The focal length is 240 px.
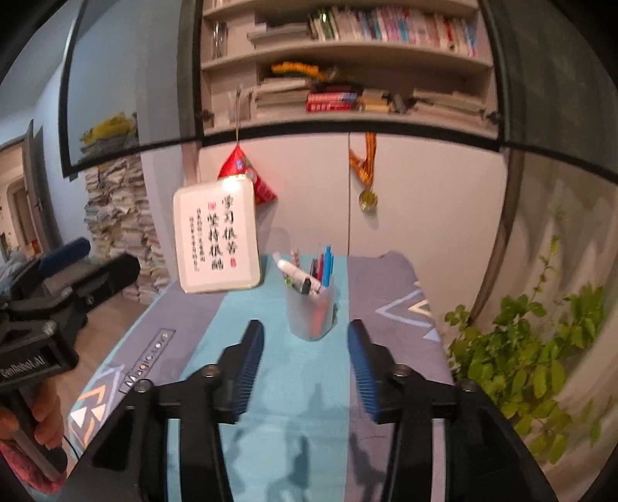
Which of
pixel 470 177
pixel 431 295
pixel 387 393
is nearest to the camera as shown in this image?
pixel 387 393

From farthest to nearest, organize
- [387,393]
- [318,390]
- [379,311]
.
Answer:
[379,311], [318,390], [387,393]

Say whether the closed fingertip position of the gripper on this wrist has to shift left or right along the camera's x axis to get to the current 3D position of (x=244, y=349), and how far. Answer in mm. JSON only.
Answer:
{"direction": "left", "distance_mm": 26}

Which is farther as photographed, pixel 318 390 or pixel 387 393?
pixel 318 390

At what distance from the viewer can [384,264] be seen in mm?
565

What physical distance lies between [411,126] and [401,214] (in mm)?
281

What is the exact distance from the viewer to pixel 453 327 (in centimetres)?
85.6

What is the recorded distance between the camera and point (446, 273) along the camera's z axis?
2.469 ft

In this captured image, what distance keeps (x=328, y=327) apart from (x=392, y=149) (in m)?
0.534

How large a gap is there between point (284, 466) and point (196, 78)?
1.015m

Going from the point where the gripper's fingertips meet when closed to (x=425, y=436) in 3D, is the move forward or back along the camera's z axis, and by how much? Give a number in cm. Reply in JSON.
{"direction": "back", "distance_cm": 8.3}

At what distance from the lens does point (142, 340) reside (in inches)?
13.98

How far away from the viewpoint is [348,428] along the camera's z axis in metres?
0.233

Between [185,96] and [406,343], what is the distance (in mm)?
935

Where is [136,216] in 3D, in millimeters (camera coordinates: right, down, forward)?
(-851, -232, 950)

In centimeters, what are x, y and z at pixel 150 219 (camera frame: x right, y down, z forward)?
(-74.1, -20.7, 93.4)

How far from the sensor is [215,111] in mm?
709

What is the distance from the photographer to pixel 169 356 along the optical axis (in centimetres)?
32.9

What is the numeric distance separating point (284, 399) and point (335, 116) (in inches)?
27.71

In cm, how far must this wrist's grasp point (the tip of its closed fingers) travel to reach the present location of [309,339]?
25.2

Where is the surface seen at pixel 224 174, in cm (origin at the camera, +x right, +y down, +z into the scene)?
(-24.5, -26.3, 64.1)

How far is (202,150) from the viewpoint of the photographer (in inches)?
27.81

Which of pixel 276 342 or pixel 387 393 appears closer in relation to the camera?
pixel 387 393

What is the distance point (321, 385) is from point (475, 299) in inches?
32.26

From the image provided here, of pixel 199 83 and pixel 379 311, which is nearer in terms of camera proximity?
pixel 379 311

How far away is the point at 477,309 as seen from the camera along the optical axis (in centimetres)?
81.2

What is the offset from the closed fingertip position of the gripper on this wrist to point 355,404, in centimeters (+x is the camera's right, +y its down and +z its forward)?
(6.1, 14.5, 13.3)
